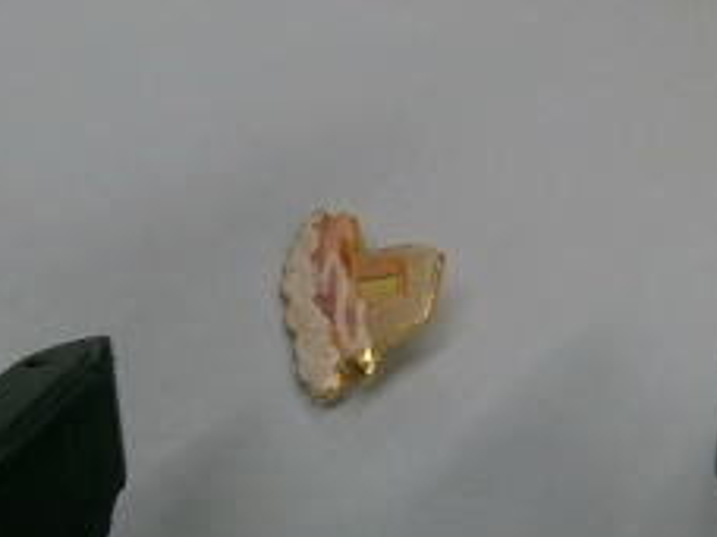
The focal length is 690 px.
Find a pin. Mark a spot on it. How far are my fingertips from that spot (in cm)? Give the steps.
Where the fingertips would meet: at (407, 369), depth ≈ 11.4 cm
Pin: at (360, 293), depth ≈ 12.5 cm
Forward = object depth − fingertip depth = 12.5 − 11.4 = 1.1 cm
Right of the fingertips ≈ -0.8 cm
Down from the fingertips ≈ -1.3 cm
Straight-line distance = √(forward² + right² + down²) = √(1.1² + (-0.8)² + (-1.3)²) = 1.9 cm
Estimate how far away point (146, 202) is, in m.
0.147
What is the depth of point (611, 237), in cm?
14.2
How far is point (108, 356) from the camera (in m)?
0.086
